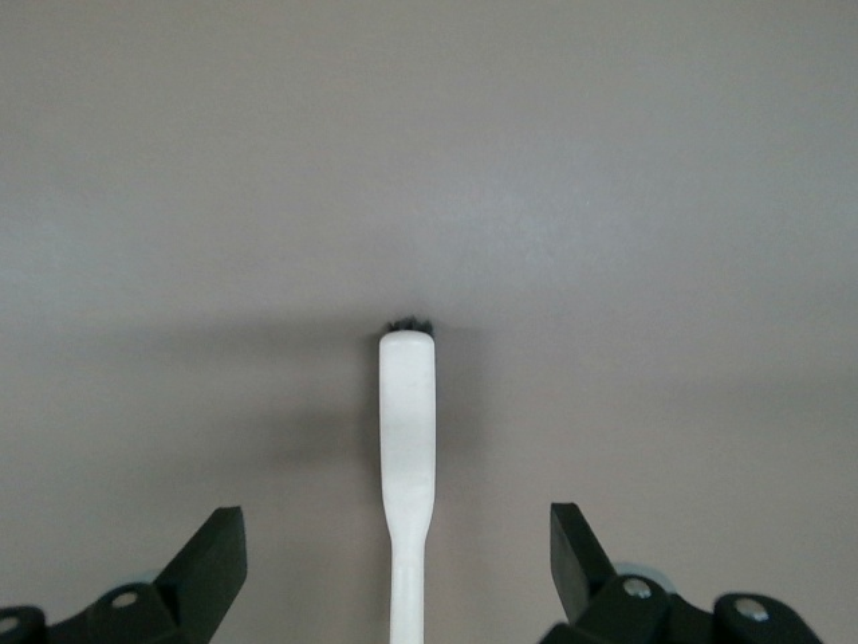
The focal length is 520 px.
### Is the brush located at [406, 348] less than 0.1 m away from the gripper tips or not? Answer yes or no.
No

